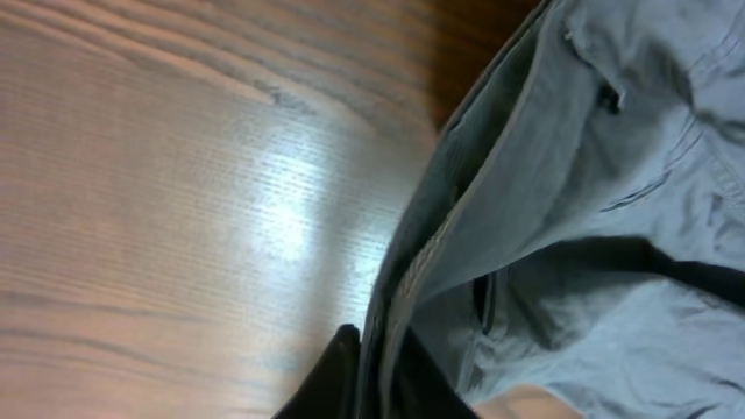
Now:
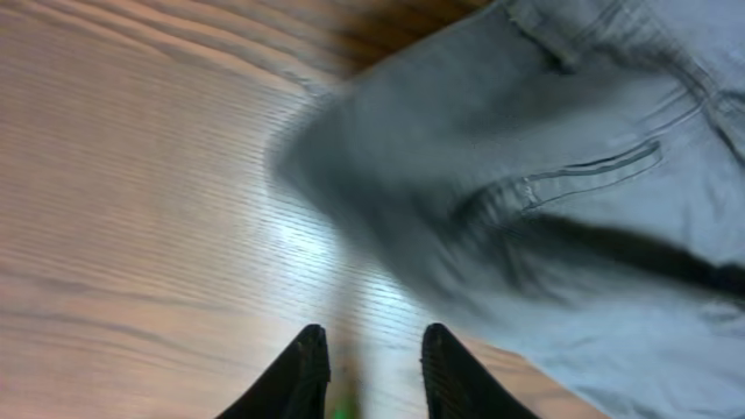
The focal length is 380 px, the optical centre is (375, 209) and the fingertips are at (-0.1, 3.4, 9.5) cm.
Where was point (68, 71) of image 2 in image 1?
[26, 76]
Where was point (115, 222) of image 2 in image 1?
[78, 232]
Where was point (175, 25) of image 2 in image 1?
[139, 31]
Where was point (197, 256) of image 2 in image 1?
[165, 266]
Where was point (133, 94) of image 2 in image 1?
[96, 101]
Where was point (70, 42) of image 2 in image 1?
[28, 46]
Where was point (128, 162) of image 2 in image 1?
[91, 170]
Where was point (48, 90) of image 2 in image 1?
[4, 95]
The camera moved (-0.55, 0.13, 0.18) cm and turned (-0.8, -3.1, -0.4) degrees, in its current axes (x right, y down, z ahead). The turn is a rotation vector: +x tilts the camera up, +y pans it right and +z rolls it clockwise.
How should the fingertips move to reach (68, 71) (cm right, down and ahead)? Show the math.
In image 1: (26, 76)
Lens distortion: small
Without the rotation = (26, 76) rotated by (0.8, 3.1, 0.4) degrees = (61, 74)
Disparity in x = 61 - 68 = -7 px, too small to triangulate
Depth by eye: about 20.9 cm
Right of the camera: about -17.2 cm
Down from the camera: about -7.7 cm
From the fingertips = (right, down, depth) - fingertips = (-17.2, -7.7, 20.9) - (-0.1, 3.4, 9.5) = (-17.1, -11.1, 11.4) cm
Between the fingers? no
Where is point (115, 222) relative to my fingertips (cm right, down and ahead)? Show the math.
In image 1: (78, 232)
Lens distortion: small
Without the rotation = (78, 232) rotated by (0.8, 3.1, 0.4) degrees = (110, 224)
Disparity in x = 110 - 115 = -5 px, too small to triangulate
Depth by eye: about 26.1 cm
Right of the camera: about -18.1 cm
Down from the camera: about 0.9 cm
From the fingertips = (right, down, depth) - fingertips = (-18.1, 0.9, 26.1) - (-0.1, 3.4, 9.5) = (-18.0, -2.5, 16.6) cm
Between the fingers? no
